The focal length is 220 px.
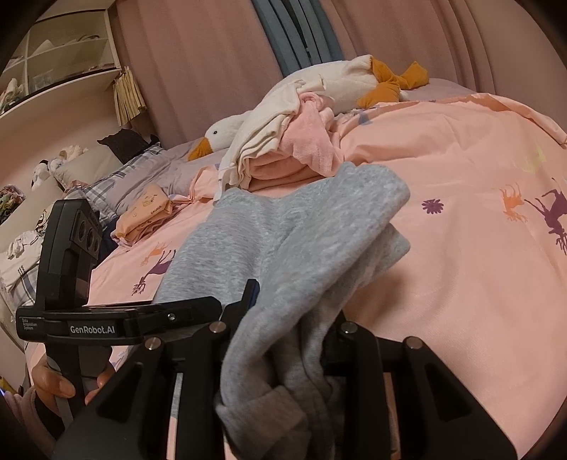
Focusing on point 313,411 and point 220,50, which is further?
point 220,50

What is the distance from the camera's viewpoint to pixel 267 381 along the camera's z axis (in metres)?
0.069

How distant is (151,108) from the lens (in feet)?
3.932

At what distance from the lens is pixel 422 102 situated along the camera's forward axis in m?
0.346

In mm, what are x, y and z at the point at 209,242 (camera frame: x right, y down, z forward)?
(-69, 10, 195)

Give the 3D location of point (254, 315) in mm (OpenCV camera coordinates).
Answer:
(-11, 30, 75)

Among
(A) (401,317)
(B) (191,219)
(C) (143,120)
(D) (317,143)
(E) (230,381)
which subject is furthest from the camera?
(C) (143,120)

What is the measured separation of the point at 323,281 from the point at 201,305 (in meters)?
0.097

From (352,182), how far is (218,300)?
12.2 centimetres

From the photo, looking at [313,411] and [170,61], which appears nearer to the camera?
[313,411]

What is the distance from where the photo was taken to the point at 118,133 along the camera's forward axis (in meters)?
1.088

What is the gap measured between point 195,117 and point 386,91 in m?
1.217

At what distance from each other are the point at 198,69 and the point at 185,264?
1.391m

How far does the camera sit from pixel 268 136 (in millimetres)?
323

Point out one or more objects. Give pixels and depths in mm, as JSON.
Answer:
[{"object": "white goose plush", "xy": [354, 85], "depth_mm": 527}, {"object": "bed", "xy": [461, 248], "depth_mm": 147}]

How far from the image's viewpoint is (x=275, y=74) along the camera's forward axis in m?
0.967

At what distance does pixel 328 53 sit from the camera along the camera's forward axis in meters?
0.820

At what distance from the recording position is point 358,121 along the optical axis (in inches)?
14.89
